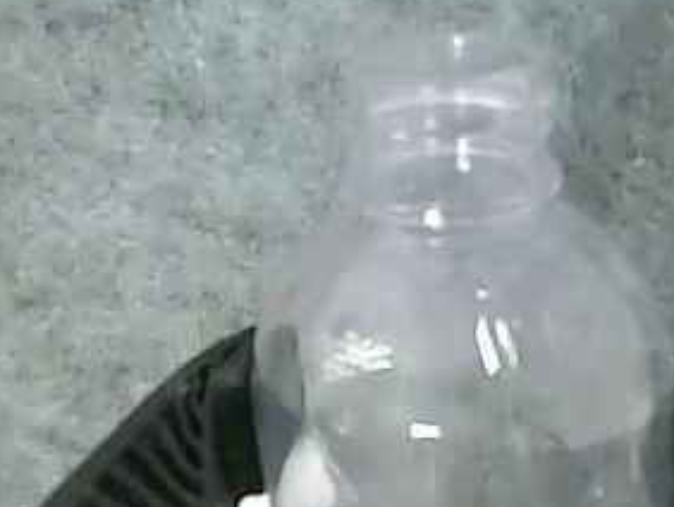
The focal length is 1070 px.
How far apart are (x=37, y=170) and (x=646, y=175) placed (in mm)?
129

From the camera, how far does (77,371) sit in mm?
230

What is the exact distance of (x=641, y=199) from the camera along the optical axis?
0.750 feet

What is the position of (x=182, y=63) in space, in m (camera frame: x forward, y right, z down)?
(0.232, -0.032, -0.040)

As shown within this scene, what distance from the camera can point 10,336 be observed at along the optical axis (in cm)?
23.1

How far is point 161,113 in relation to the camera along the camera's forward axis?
0.760 ft

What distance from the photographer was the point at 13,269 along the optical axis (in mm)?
231

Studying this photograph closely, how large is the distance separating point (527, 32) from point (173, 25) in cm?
7.6

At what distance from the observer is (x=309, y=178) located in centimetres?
23.0

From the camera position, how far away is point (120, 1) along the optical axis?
23.3 centimetres

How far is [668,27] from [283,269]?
99mm

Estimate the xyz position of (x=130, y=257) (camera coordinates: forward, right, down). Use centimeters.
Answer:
(23.1, -4.2, 0.1)

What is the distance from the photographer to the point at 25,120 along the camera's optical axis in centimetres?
23.2

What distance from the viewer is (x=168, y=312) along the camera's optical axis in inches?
9.07

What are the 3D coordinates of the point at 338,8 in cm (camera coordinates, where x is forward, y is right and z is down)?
(23.1, 0.0, -5.3)
